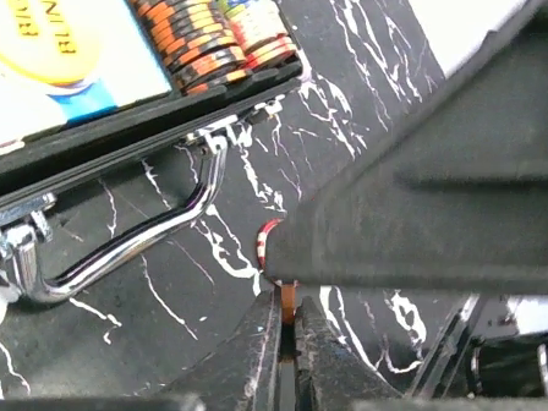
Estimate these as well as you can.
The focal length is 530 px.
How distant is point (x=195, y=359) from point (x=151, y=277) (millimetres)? around 43 mm
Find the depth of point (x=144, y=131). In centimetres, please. around 21.7 cm
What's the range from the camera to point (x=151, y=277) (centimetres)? around 23.8 cm
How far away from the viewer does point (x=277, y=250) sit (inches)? around 4.7 in
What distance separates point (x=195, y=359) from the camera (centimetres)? around 24.0 cm
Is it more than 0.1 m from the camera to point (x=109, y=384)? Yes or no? yes
